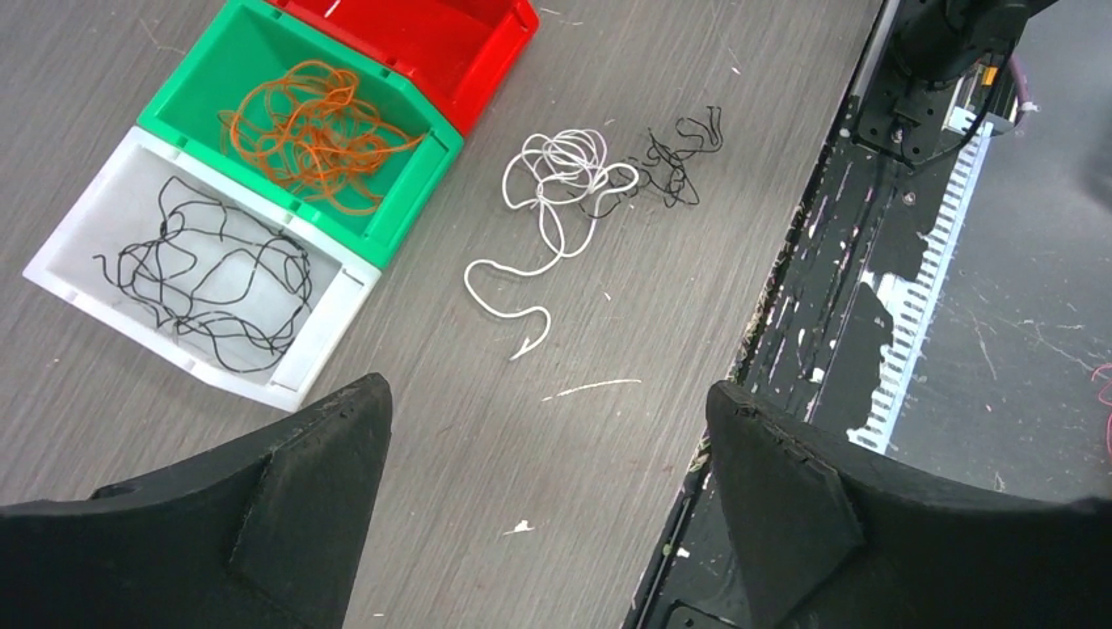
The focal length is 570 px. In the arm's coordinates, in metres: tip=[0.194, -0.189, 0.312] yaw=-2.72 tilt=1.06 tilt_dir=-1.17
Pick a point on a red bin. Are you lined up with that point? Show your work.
Red bin: at (450, 42)
Spot straight below the gripper: (537, 411)
Error right in the image ≈ -0.076 m
Error up in the image ≈ 0.310 m
Image right, in the arm's axes = (cos(yaw), sin(yaw)) = (cos(-2.72), sin(-2.72)) = (-0.912, -0.409)
Image up, in the arm's axes = (-sin(yaw), cos(yaw)) = (0.409, -0.912)
Move = error right × image right + error up × image up = -0.076 × (-0.912, -0.409) + 0.310 × (0.409, -0.912) = (0.196, -0.252) m
New position = tip + move = (0.194, -0.189) + (0.196, -0.252) = (0.390, -0.441) m
Length of the move = √(0.196² + (-0.252)²) = 0.319 m
Lined up (within 0.02 m)? 0.319 ≥ 0.02, so no
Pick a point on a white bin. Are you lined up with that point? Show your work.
White bin: at (113, 219)
Spot straight below the gripper: (537, 411)
Error right in the image ≈ -0.290 m
Error up in the image ≈ 0.127 m
Image right, in the arm's axes = (cos(yaw), sin(yaw)) = (cos(-2.72), sin(-2.72)) = (-0.912, -0.409)
Image up, in the arm's axes = (-sin(yaw), cos(yaw)) = (0.409, -0.912)
Move = error right × image right + error up × image up = -0.290 × (-0.912, -0.409) + 0.127 × (0.409, -0.912) = (0.316, 0.003) m
New position = tip + move = (0.194, -0.189) + (0.316, 0.003) = (0.510, -0.186) m
Length of the move = √(0.316² + 0.003²) = 0.316 m
Lined up (within 0.02 m)? 0.316 ≥ 0.02, so no
